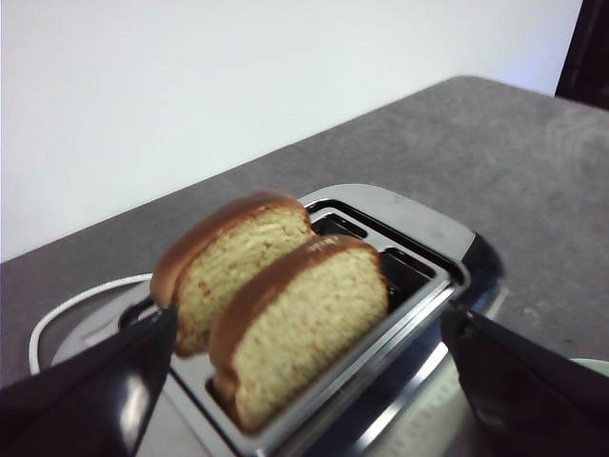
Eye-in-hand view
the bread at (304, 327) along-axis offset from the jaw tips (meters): 0.066
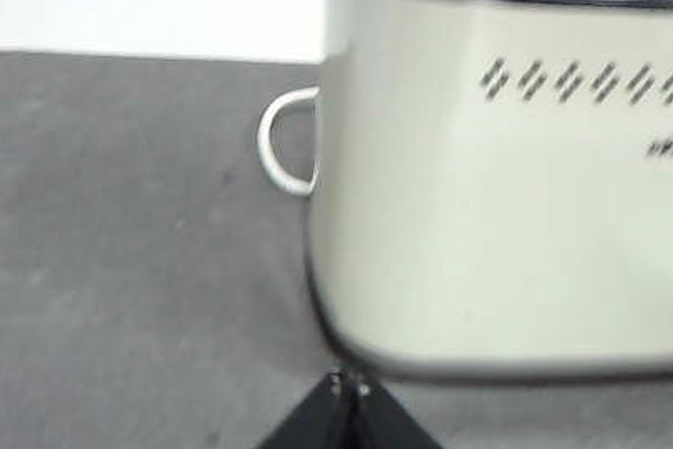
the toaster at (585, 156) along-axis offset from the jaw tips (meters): 0.159
